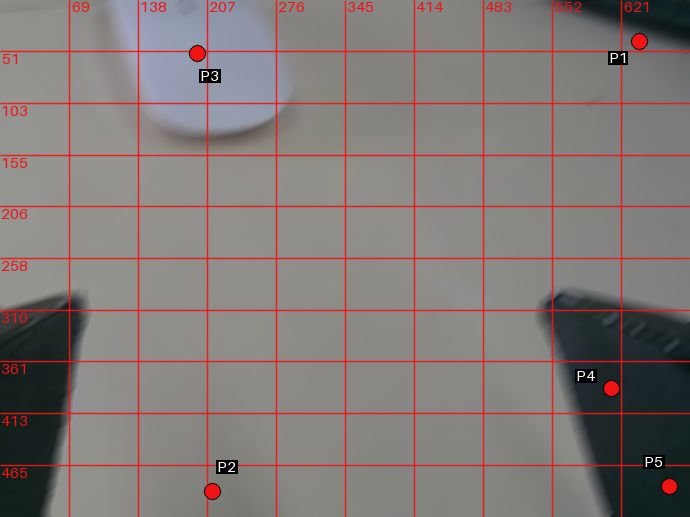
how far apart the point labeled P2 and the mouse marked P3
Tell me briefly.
Roughly 18.6cm in a straight line.
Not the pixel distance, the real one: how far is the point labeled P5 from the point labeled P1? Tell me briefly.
~36.4cm
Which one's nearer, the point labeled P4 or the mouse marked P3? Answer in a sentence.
The point labeled P4 is closer to the camera.
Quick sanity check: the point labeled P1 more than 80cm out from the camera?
nope
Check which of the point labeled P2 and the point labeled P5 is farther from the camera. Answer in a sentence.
The point labeled P2 is deeper.
